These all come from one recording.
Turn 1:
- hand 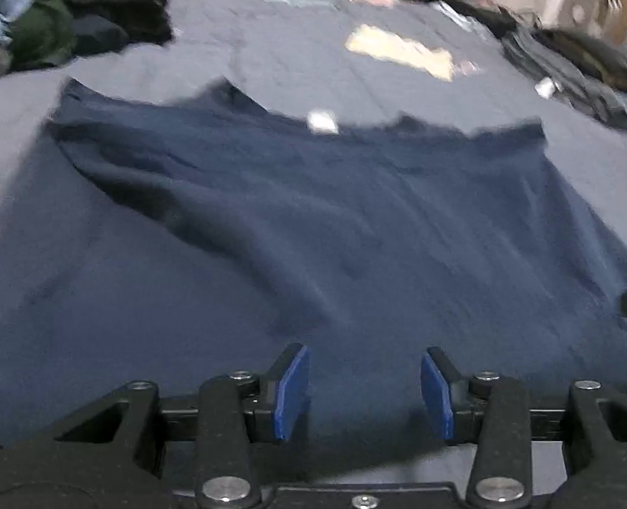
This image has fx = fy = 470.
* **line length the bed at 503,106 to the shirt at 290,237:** 516 mm
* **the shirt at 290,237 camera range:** 268 mm
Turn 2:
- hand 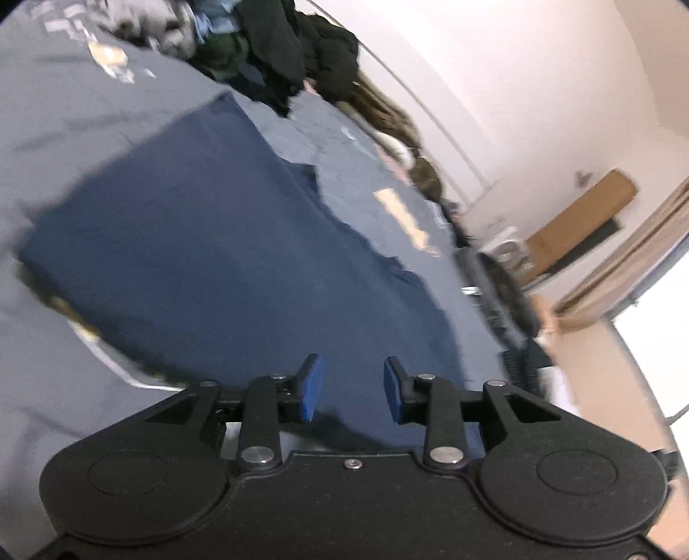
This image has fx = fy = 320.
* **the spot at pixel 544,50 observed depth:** 1229 mm
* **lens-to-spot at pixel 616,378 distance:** 1237 mm
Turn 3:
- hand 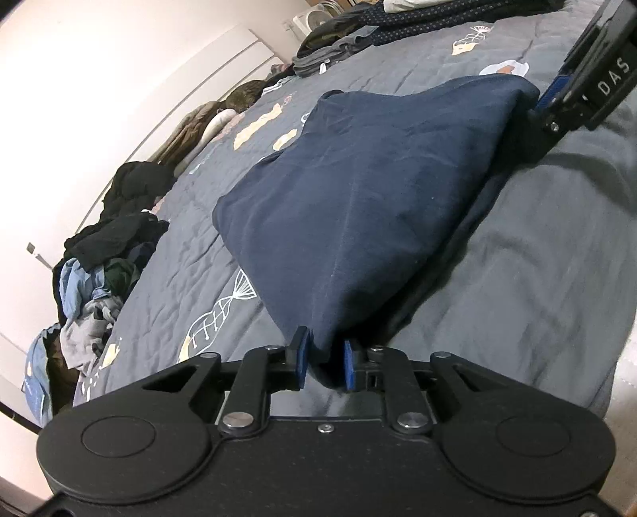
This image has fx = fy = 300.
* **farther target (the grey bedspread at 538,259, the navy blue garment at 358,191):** The navy blue garment
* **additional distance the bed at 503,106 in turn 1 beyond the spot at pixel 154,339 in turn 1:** 413 mm
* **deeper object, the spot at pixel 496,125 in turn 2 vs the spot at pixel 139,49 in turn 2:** The spot at pixel 496,125 in turn 2
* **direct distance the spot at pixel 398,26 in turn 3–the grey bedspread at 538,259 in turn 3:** 674 mm
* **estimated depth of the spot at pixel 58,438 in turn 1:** 73 mm
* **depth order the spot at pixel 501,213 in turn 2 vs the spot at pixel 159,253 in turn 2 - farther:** The spot at pixel 501,213 in turn 2
